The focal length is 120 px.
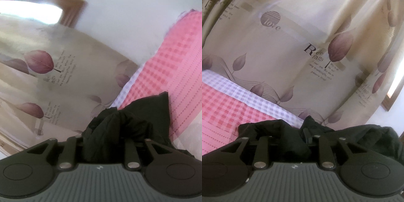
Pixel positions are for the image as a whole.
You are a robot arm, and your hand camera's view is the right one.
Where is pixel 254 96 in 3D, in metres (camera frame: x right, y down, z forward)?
(-0.202, -0.018, 0.454)

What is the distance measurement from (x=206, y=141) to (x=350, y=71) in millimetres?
552

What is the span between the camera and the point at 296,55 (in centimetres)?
43.7

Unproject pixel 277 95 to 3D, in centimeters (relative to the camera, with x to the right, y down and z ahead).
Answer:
(-11.3, -2.5, 49.8)

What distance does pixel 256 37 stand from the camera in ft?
1.264

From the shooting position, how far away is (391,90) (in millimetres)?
553

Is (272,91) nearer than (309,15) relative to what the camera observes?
No

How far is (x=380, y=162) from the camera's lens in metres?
0.053

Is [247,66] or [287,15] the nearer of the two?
[287,15]

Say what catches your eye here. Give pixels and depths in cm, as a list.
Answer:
- bed (202, 108): 22.2 cm

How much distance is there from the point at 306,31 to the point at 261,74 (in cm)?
26.1

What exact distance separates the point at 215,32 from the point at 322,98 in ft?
1.789

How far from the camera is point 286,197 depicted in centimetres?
3.5

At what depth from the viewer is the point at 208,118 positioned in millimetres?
216

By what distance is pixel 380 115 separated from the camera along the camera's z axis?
61.6 centimetres

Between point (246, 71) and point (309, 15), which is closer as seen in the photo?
point (309, 15)

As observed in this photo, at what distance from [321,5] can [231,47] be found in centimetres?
41.5

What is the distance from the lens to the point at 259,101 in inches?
17.79
